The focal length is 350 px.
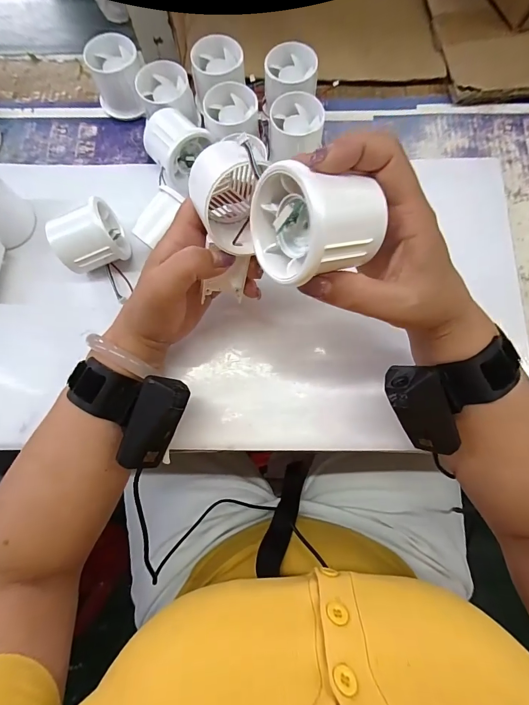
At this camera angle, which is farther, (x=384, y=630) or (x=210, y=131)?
(x=210, y=131)

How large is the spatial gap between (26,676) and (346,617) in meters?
0.182

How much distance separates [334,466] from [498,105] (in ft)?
1.495

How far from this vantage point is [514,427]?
0.247m

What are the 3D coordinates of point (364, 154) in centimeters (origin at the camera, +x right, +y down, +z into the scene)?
(4.7, -9.4, 16.7)

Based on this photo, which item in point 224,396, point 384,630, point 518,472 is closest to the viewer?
point 384,630

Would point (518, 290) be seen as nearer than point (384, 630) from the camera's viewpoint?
No

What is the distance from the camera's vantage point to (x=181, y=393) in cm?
25.5

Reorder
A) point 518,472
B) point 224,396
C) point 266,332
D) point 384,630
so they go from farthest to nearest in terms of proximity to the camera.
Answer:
point 266,332 > point 224,396 > point 518,472 > point 384,630

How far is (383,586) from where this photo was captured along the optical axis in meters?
0.226

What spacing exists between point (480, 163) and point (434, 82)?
4.23 inches

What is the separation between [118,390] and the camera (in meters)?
0.265

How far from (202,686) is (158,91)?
47.6cm

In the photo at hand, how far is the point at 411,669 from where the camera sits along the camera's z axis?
0.600 ft

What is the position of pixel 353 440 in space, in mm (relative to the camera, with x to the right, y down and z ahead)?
(79, 78, 312)

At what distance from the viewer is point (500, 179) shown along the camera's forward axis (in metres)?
0.357

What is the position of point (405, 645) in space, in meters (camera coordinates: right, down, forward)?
(0.077, 0.160, 0.192)

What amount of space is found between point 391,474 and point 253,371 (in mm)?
249

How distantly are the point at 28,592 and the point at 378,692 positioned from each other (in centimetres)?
23.0

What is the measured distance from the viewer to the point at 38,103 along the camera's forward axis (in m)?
0.402

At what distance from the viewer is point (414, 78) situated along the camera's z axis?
1.258 ft

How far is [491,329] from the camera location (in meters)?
0.236

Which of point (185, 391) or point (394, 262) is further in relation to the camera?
point (185, 391)
